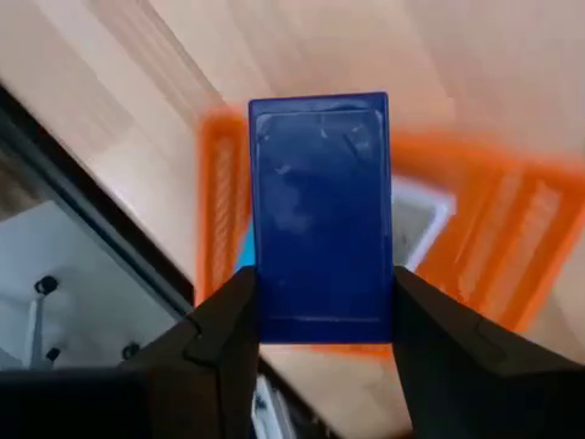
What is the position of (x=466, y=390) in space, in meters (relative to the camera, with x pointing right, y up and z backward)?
(0.028, -0.028, -0.064)

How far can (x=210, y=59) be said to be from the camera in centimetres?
19.0

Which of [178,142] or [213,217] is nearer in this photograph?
[213,217]

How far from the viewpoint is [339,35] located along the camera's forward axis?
180 mm

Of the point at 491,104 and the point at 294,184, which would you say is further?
the point at 491,104

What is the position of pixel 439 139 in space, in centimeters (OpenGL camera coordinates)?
(7.4, 4.0, -19.8)

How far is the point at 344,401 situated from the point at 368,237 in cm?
25.0

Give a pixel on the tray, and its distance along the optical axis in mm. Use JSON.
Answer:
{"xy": [511, 209], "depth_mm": 211}

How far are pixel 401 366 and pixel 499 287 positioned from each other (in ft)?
0.553

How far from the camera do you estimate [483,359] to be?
0.061 meters

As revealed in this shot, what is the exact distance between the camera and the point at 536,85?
0.599 feet

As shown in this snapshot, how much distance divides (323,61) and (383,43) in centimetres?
2.8

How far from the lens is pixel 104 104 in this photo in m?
0.206

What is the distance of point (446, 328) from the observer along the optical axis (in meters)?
0.070

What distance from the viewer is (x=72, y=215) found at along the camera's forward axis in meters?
0.235

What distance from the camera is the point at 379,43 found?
0.592ft

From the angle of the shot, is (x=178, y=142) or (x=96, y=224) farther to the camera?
(x=96, y=224)

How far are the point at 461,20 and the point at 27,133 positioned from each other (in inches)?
8.93
